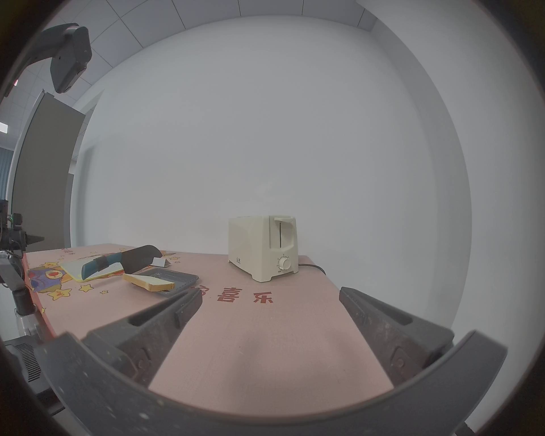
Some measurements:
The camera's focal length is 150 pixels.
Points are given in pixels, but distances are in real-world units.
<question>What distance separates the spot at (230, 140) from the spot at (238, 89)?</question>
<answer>about 32.7 centimeters</answer>
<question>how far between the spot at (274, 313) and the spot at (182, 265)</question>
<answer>about 36.2 centimeters</answer>
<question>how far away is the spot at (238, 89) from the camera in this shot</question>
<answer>about 62.4 centimeters</answer>
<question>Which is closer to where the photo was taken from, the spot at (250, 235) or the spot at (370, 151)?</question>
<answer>the spot at (250, 235)</answer>
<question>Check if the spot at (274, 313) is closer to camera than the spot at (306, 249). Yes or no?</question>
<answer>yes</answer>
